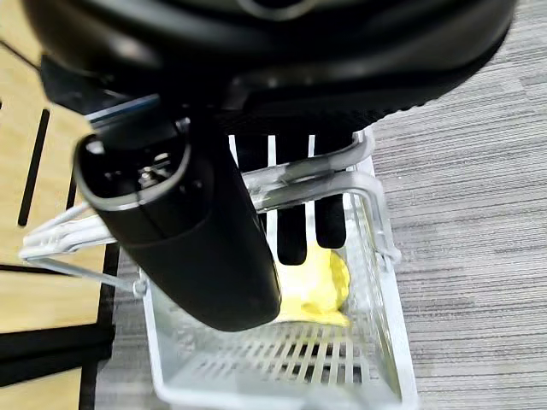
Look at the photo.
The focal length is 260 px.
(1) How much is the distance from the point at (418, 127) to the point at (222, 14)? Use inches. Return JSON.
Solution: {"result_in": 28.8}
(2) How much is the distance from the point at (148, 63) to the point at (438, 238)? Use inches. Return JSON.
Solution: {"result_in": 25.6}
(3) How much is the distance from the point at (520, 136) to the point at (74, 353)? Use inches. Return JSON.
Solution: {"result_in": 43.5}
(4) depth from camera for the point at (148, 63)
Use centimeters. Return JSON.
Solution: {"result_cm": 4.3}
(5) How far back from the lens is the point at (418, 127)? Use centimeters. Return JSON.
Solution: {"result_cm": 64.2}
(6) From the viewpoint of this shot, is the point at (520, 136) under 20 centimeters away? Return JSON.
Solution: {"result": false}
